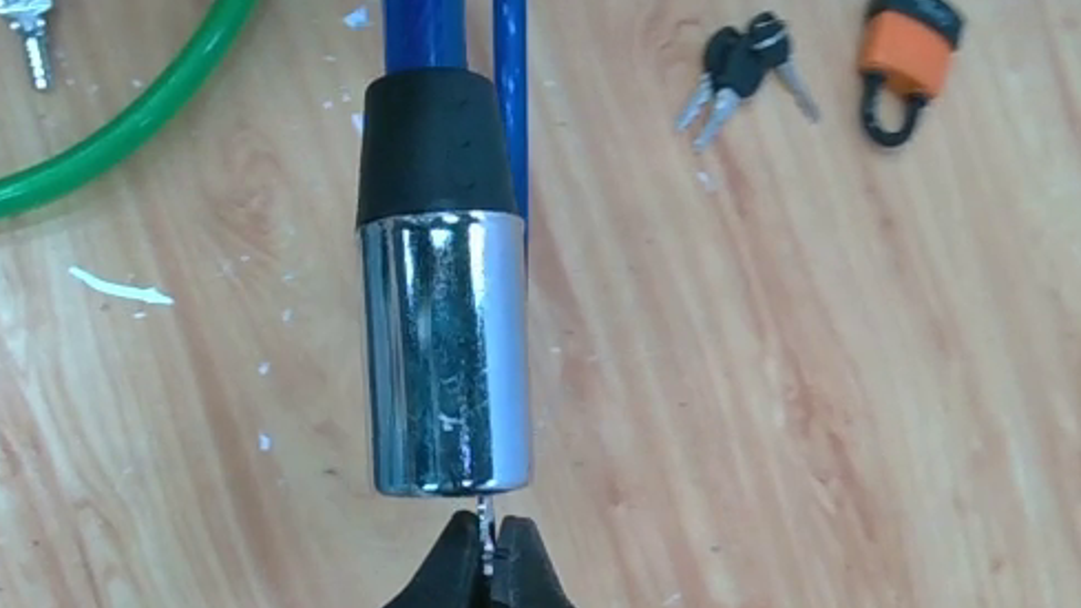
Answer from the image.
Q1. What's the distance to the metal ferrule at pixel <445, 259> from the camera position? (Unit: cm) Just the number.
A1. 12.9

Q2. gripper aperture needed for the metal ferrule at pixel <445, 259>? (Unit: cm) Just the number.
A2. 2.2

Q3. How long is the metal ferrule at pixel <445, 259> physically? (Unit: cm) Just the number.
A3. 3.8

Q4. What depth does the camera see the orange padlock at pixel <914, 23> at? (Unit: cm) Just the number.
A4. 43.9

